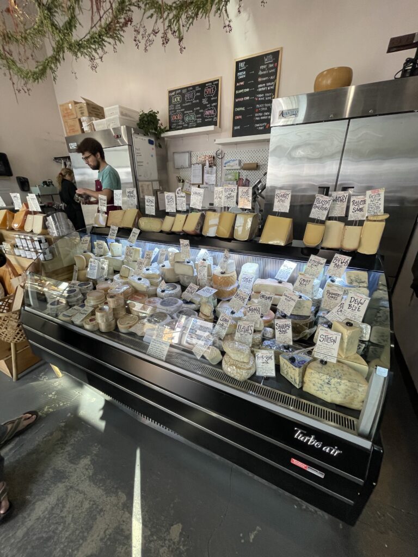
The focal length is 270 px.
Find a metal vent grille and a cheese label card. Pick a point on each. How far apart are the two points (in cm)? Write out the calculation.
Metal vent grille: pixel (246, 385), depth ≈ 96.6 cm
Cheese label card: pixel (327, 345), depth ≈ 88.9 cm
Gap across the image ≈ 30.3 cm
Depth gap = 96.6 - 88.9 = 7.7 cm
Distance = √(gap across the image² + depth gap²) = √(30.3² + 7.7²) = 31.3 cm
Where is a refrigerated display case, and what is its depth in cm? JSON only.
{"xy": [211, 365], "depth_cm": 107.1}
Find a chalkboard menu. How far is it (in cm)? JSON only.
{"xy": [255, 92], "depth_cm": 258.2}
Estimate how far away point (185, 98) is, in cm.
297.9
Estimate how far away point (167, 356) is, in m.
1.125
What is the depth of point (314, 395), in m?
0.913
